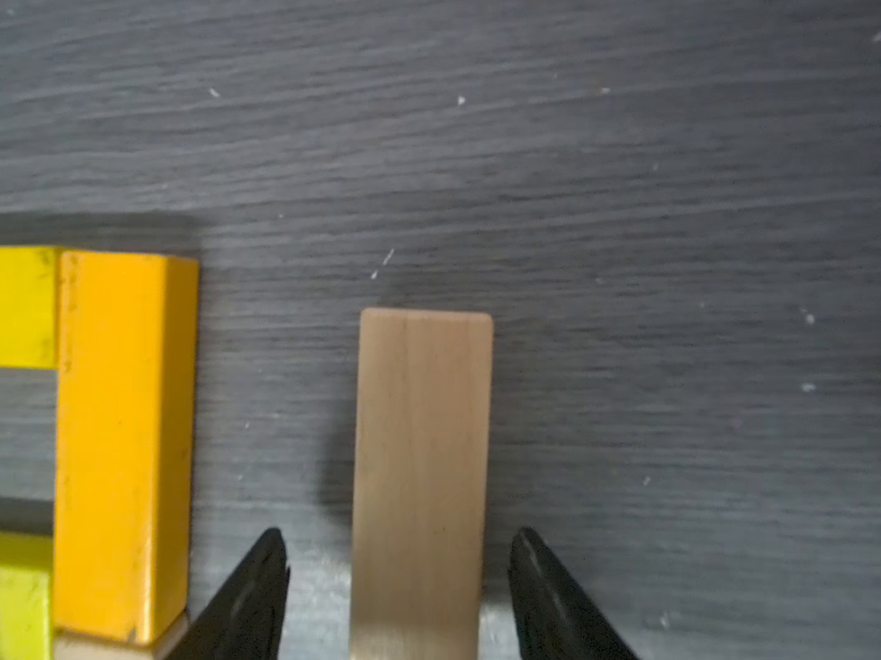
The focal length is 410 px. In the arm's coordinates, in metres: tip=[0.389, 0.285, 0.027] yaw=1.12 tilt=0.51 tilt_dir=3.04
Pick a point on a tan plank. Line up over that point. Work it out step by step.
Tan plank: pixel (419, 483)
Going straight down, the gripper lands at: (412, 547)
Gap right in the picture ≈ 0.003 m
Gap up in the picture ≈ 0.016 m
Picture right, in the arm's axes = (cos(yaw), sin(yaw)) = (cos(1.12), sin(1.12)) = (0.436, 0.900)
Picture up, in the arm's axes = (-sin(yaw), cos(yaw)) = (-0.900, 0.436)
Move = gap right × picture right + gap up × picture up = 0.003 × (0.436, 0.900) + 0.016 × (-0.900, 0.436) = (-0.013, 0.010) m
Goal = tip + move = (0.389, 0.285) + (-0.013, 0.010) = (0.376, 0.295) m
Length of the move = √((-0.013)² + 0.010²) = 0.016 m
Already lined up (within 0.02 m)? 0.016 < 0.02, so yes
